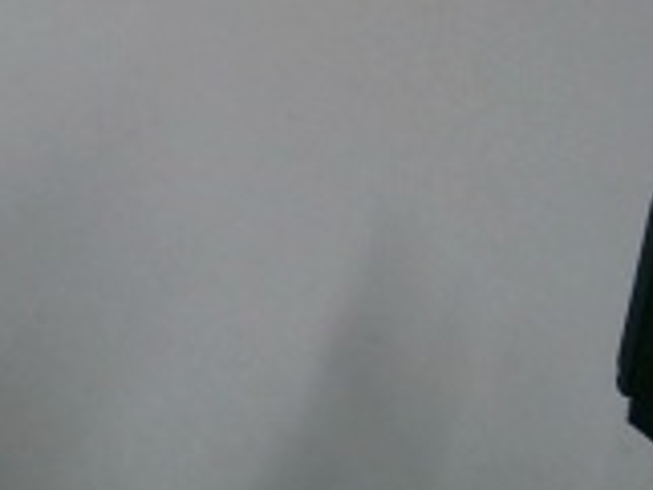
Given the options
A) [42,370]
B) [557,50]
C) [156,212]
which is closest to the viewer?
[42,370]

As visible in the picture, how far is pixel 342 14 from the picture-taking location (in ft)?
0.634

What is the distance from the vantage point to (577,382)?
0.160 metres

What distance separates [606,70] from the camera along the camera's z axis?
205 mm

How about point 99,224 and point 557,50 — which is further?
point 557,50

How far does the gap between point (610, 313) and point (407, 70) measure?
0.060 meters

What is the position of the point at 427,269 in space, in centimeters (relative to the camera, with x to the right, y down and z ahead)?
(1.7, 0.4, 16.4)

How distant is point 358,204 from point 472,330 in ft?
0.095

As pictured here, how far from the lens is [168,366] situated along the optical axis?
0.139m

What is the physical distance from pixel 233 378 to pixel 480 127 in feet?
0.253

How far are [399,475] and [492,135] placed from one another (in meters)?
0.074

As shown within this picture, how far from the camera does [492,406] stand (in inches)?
6.03

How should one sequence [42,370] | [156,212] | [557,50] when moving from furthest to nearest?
[557,50] → [156,212] → [42,370]

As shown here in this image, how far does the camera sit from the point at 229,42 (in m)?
0.180

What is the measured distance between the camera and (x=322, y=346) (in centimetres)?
14.9

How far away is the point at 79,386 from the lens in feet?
0.435

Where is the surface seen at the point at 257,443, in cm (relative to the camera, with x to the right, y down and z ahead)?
(-1.1, 3.0, 13.7)

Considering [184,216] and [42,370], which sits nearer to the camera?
[42,370]

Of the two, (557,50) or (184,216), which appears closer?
(184,216)

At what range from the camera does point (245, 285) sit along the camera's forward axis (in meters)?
0.151

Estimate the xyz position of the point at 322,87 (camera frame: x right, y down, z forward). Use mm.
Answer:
(-1, -32, 180)

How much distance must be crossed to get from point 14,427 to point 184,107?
7.0 centimetres

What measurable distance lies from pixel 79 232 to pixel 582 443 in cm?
8.7
